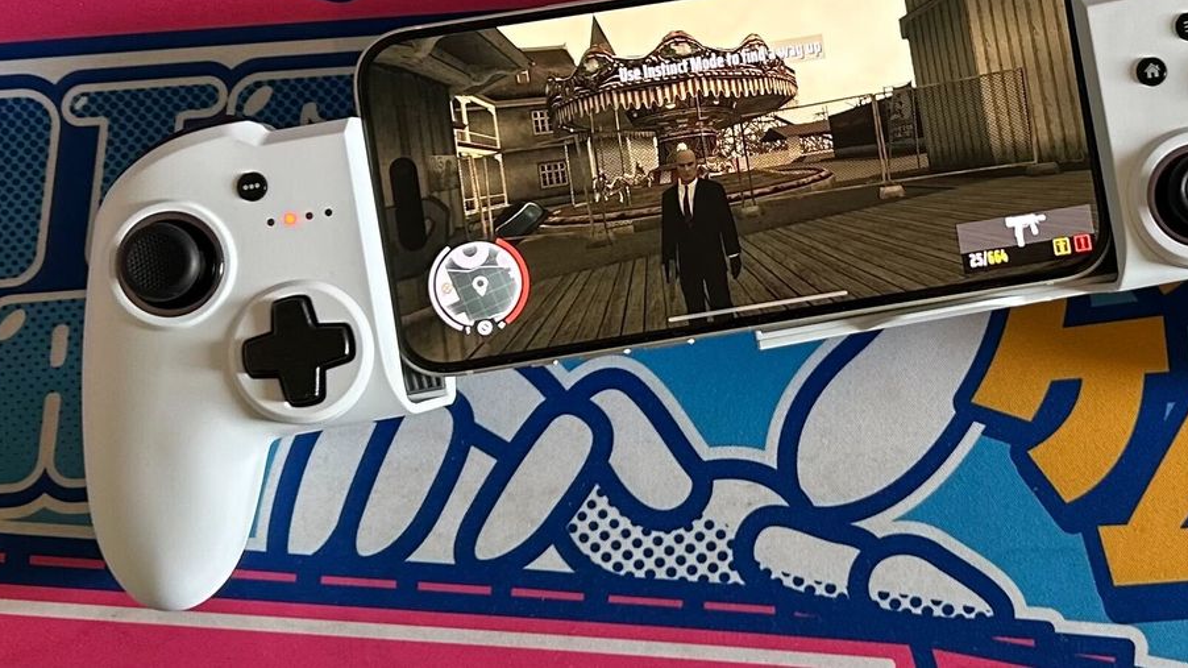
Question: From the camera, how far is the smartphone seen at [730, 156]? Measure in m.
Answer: 0.302 m

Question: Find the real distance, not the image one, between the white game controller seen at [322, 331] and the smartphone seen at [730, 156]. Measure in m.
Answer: 0.091 m

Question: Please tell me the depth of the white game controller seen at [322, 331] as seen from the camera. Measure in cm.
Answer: 29.6 cm

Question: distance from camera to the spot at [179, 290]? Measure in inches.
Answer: 11.5 in

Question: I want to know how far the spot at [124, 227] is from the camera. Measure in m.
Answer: 0.296 m

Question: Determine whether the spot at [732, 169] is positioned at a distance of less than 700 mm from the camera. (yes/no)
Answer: Yes

